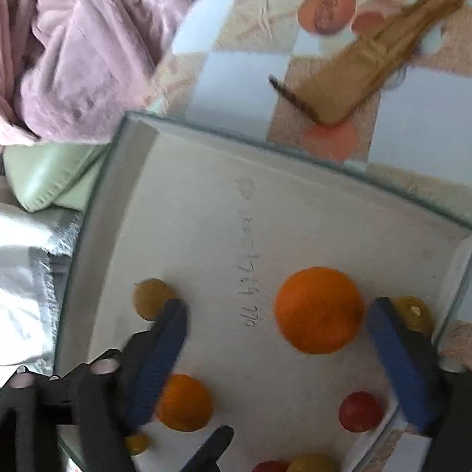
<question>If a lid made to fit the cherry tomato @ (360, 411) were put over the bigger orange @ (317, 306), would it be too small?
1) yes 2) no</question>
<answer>1</answer>
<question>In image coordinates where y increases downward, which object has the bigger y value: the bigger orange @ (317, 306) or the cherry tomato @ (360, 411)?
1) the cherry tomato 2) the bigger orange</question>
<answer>1</answer>
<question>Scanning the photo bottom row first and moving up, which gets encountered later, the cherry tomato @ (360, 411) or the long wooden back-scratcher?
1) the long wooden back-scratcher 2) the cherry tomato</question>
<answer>1</answer>
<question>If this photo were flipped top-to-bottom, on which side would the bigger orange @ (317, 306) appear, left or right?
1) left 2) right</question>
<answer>2</answer>
